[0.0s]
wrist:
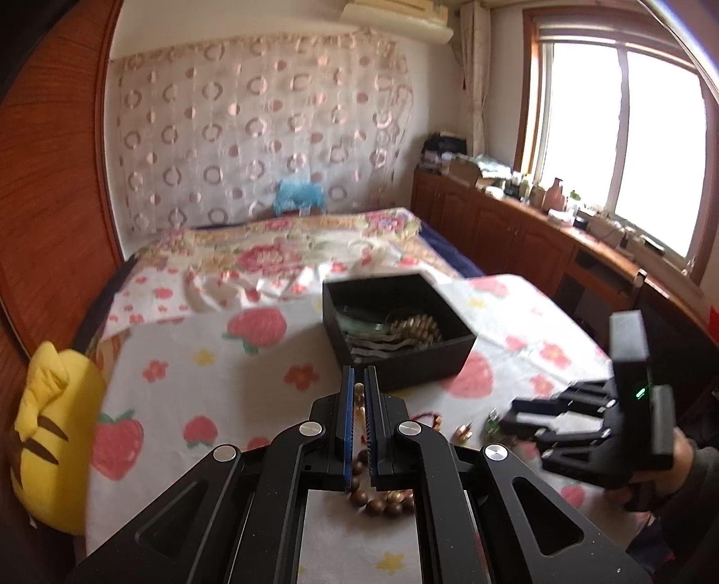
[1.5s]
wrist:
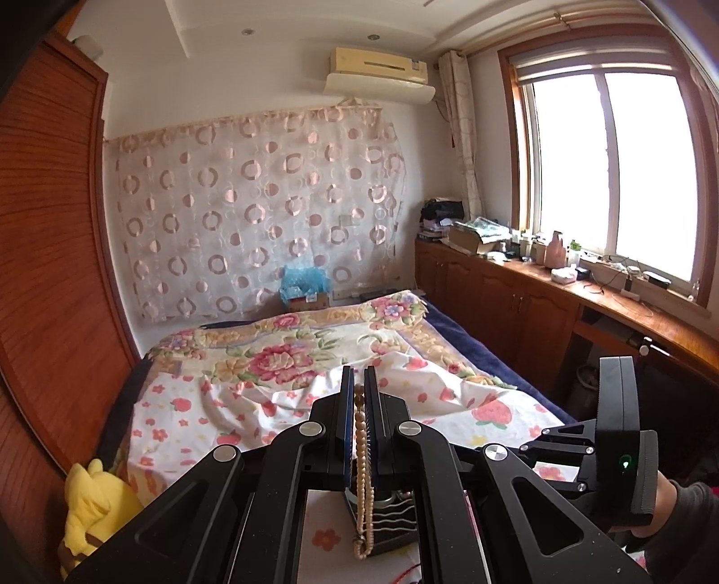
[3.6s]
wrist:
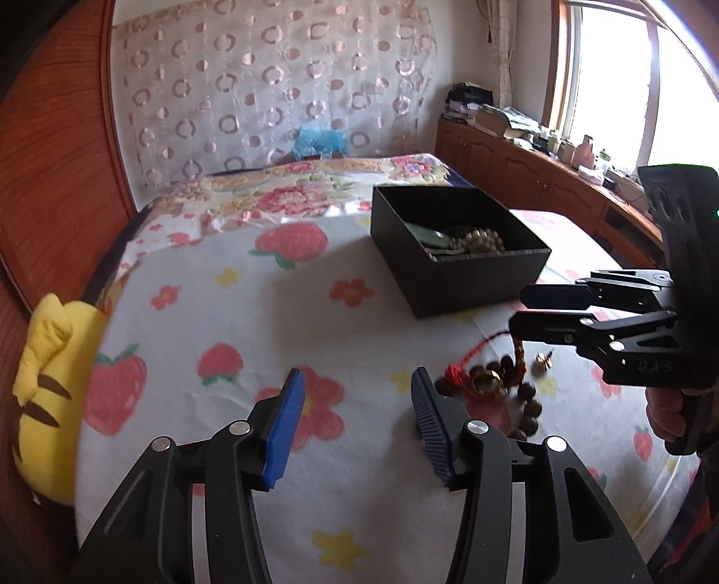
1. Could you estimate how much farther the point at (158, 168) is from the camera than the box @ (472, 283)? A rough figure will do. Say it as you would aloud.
one hundred twenty-five centimetres
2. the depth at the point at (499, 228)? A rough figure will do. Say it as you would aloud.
twenty-five centimetres
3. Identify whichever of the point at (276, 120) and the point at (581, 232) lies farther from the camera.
the point at (276, 120)
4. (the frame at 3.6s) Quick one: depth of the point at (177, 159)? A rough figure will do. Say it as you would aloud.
one hundred forty-six centimetres
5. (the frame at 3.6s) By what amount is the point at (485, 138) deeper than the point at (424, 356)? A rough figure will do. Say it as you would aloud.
one hundred twenty-seven centimetres
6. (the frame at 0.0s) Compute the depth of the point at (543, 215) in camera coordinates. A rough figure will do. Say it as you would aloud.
one hundred twenty-six centimetres
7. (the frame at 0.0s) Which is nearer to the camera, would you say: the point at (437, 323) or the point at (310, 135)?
the point at (437, 323)
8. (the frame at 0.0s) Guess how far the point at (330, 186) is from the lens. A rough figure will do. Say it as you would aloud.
two hundred centimetres
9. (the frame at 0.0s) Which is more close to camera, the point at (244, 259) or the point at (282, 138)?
the point at (244, 259)
